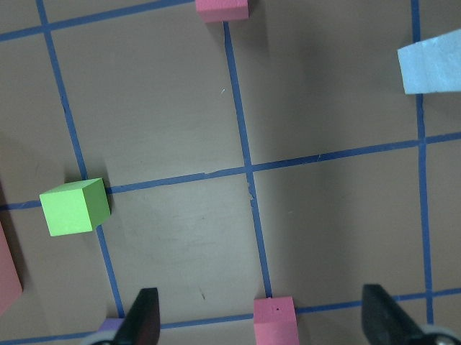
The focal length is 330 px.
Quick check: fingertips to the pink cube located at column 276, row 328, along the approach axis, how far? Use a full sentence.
The forward distance from the fingertips along the tool axis to the pink cube located at column 276, row 328 is 0.29 metres.
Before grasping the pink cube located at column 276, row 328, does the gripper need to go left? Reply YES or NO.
NO
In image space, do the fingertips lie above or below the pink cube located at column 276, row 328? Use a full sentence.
In the image, the fingertips are above the pink cube located at column 276, row 328.
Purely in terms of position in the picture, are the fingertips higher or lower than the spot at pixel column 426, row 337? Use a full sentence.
In the picture, the fingertips appear higher than the spot at pixel column 426, row 337.
